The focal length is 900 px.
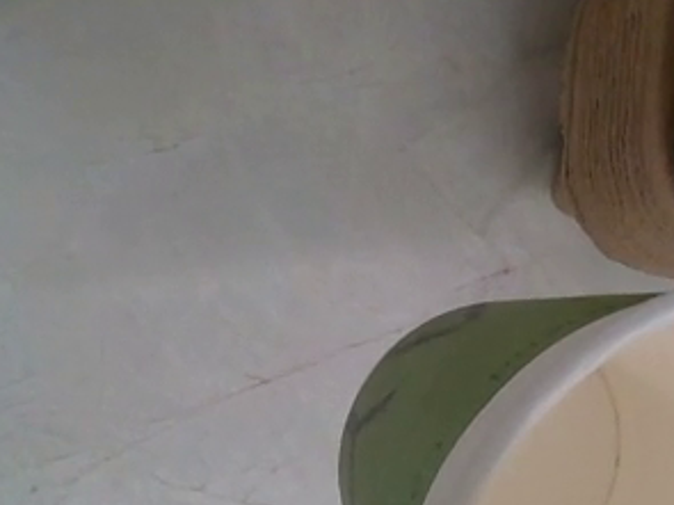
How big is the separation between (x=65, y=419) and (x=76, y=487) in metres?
0.021

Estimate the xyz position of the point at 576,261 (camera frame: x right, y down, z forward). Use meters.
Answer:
(0.090, 0.004, 0.332)

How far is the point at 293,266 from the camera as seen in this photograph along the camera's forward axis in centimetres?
29.8

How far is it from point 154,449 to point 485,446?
0.711 feet

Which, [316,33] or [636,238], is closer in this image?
[636,238]

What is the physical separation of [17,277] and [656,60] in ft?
0.632

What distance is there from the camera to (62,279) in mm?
275

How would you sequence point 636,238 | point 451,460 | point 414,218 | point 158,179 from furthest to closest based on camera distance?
point 414,218 > point 158,179 > point 636,238 > point 451,460

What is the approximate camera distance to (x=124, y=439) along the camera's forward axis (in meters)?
0.279

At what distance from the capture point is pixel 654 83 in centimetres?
24.0

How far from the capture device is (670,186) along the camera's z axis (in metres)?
0.241

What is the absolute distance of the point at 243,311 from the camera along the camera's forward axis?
0.292m

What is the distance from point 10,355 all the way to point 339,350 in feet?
0.334

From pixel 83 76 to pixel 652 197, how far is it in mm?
171

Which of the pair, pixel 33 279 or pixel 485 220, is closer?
pixel 33 279

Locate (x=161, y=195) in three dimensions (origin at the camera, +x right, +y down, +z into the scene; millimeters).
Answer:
(-54, -17, 285)

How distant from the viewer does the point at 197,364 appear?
0.287 metres

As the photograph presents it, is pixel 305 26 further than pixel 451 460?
Yes

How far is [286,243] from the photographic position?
0.297 meters

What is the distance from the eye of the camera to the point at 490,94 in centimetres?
32.2

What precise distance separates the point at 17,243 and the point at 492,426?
219mm

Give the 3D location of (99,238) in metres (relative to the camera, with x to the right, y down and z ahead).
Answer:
(-0.072, -0.004, 0.279)

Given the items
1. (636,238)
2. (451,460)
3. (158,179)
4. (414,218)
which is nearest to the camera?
(451,460)
